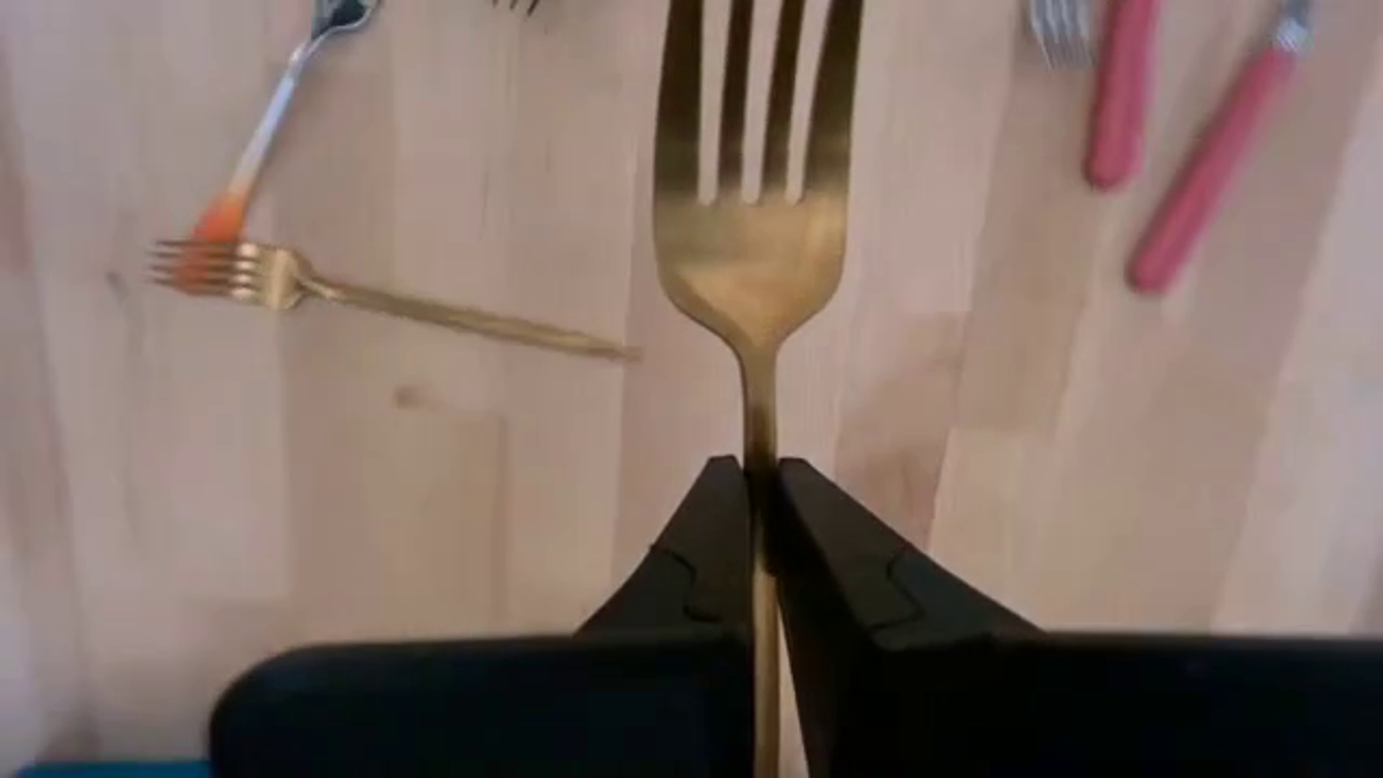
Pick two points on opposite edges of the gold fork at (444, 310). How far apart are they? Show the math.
True span ~ 18.7 cm
Edges: (153, 255), (614, 342)
Apparent span = sqrt((614 - 153)**2 + (342 - 255)**2) = 469 px
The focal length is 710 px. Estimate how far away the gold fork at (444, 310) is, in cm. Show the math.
Distance from the camera = focal length * true span / apparent span = 710 * 18.7 / 469 = 28.3 cm
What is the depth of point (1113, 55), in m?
0.265
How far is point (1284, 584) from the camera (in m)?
0.321
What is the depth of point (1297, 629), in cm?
32.7
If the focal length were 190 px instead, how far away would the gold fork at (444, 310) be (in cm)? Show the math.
Distance from the camera = focal length * true span / apparent span = 190 * 18.7 / 469 = 7.6 cm
